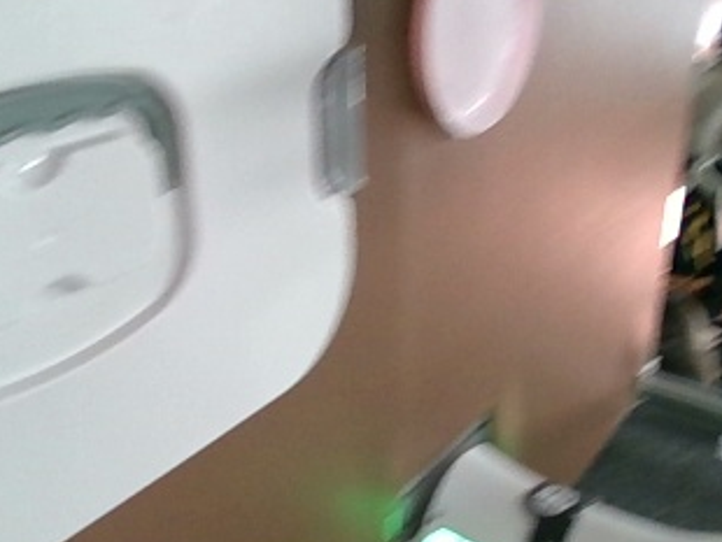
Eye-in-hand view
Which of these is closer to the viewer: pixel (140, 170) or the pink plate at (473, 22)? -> pixel (140, 170)
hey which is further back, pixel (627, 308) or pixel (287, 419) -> pixel (627, 308)
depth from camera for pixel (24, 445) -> ~310 mm
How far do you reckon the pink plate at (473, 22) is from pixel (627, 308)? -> ~748 mm
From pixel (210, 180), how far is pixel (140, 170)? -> ~36 mm
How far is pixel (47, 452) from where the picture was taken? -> ~318 mm
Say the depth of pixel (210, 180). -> ~355 mm
